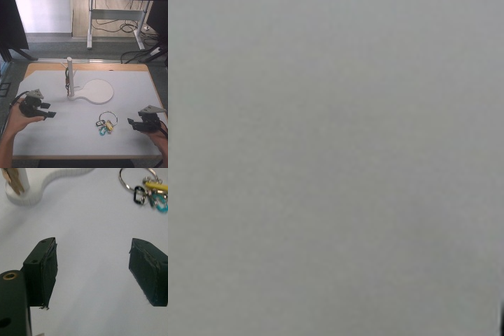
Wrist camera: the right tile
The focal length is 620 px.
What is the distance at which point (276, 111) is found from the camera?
0.624ft

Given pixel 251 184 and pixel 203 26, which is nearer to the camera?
pixel 251 184

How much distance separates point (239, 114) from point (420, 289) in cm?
7.5

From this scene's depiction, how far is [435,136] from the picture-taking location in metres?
0.19

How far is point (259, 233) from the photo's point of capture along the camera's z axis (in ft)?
0.55

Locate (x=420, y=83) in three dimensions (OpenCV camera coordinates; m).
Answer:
(0.026, -0.027, 0.203)

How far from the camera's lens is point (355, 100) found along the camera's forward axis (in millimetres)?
196

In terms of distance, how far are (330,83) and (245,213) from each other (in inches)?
2.14

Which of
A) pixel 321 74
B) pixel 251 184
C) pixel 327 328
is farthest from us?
pixel 321 74

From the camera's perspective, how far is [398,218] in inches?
6.85

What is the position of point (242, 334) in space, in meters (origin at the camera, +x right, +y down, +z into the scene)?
(-0.024, 0.042, 0.150)

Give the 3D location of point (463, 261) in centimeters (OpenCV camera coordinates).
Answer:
(3.4, 2.5, 16.9)

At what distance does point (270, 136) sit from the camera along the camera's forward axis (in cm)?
18.5

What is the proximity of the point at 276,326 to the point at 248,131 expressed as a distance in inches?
2.42

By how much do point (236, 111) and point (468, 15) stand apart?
9.0 cm

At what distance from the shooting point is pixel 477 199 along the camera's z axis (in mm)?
181

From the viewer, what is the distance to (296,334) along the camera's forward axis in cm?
15.2

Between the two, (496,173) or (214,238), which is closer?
(214,238)

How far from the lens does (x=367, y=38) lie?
0.21 metres

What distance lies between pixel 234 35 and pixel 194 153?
0.161ft

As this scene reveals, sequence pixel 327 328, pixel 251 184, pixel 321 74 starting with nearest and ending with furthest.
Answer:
pixel 327 328, pixel 251 184, pixel 321 74

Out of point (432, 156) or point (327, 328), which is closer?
point (327, 328)

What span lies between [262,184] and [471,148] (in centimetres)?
6.4
